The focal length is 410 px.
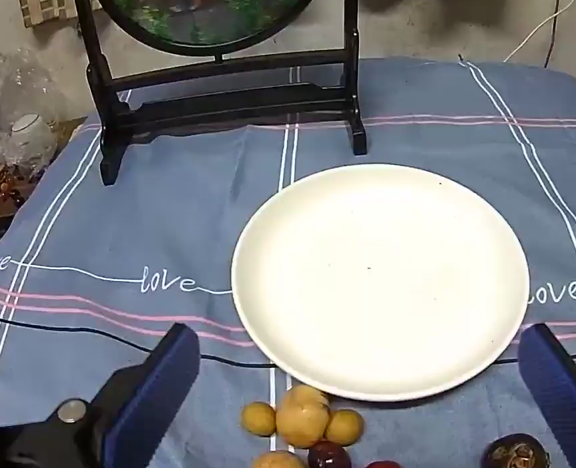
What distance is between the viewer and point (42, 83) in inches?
45.62

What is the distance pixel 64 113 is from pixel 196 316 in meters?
1.264

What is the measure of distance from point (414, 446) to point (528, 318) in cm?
15.3

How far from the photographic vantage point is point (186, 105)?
531mm

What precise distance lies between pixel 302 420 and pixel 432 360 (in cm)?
11.6

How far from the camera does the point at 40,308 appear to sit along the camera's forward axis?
362 mm

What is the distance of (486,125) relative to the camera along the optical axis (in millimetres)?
494

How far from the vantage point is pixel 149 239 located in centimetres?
42.3

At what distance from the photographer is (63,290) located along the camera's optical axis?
376 millimetres

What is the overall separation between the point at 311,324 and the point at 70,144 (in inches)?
19.17

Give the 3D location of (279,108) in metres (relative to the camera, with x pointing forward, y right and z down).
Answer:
(0.530, -0.014, -0.166)

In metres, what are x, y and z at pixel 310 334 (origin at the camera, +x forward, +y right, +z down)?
(0.325, 0.017, 0.081)

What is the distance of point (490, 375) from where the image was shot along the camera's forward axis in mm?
278

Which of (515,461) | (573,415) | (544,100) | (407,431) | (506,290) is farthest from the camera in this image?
(544,100)

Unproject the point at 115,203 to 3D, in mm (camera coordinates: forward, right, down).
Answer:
(475, -215, -35)

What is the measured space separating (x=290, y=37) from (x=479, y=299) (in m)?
0.991

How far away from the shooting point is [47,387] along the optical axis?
0.307 metres

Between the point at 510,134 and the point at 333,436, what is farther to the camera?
the point at 510,134

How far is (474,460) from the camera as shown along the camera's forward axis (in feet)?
0.778

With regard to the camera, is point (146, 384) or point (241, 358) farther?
point (241, 358)

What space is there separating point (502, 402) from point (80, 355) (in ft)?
1.161

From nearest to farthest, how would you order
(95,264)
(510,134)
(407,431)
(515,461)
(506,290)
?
(515,461)
(407,431)
(506,290)
(95,264)
(510,134)

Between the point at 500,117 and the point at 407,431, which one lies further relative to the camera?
the point at 500,117
